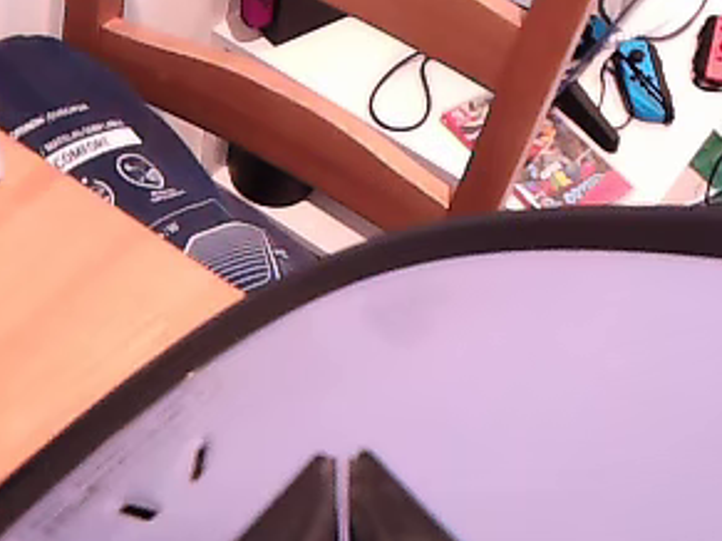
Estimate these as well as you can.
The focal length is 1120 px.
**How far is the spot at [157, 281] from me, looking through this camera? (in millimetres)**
511 millimetres

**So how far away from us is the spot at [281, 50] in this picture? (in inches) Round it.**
46 inches

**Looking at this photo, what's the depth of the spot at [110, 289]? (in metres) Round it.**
0.50 metres

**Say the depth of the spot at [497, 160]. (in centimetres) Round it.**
69 centimetres

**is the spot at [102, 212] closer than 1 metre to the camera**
yes

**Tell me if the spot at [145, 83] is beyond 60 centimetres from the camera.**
yes

